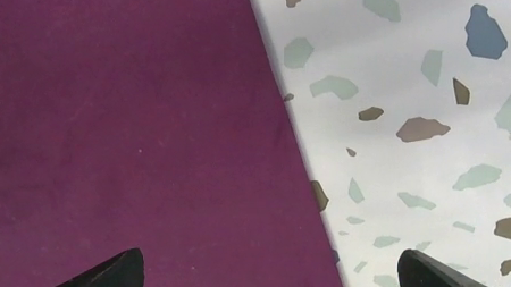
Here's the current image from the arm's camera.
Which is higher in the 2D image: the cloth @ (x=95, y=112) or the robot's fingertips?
The cloth @ (x=95, y=112) is higher in the 2D image.
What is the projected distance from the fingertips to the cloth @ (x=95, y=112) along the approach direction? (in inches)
Estimated 3.6 inches.
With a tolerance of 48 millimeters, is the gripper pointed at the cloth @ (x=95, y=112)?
No.
